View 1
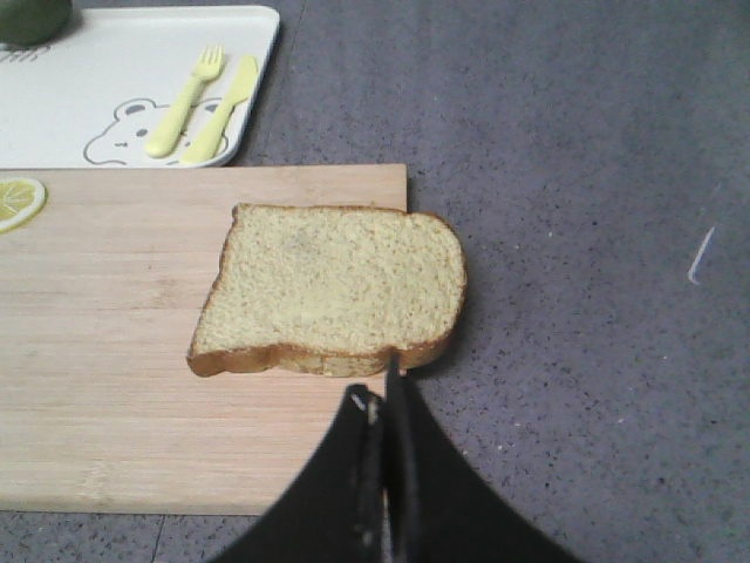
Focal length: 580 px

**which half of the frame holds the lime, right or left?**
Left

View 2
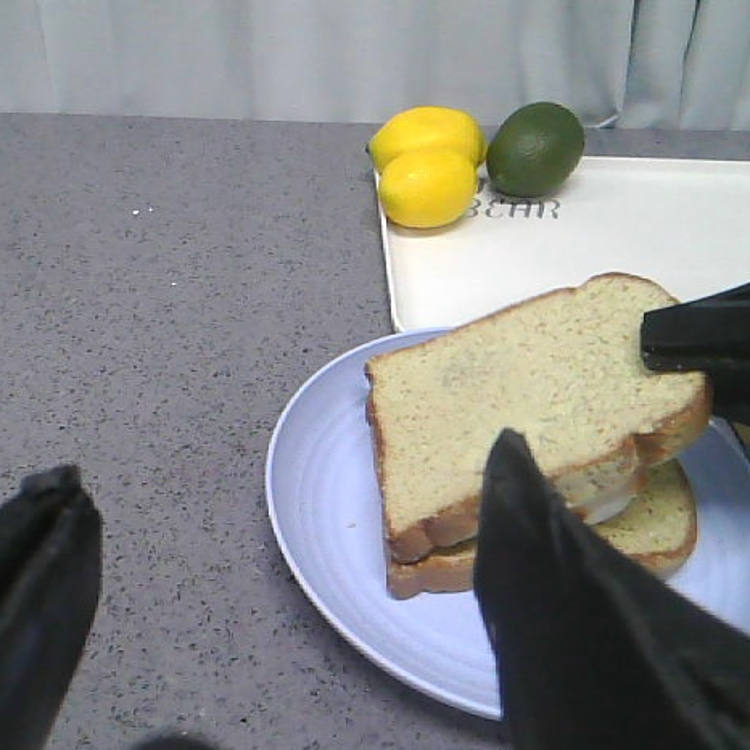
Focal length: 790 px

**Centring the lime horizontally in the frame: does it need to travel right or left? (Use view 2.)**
Left

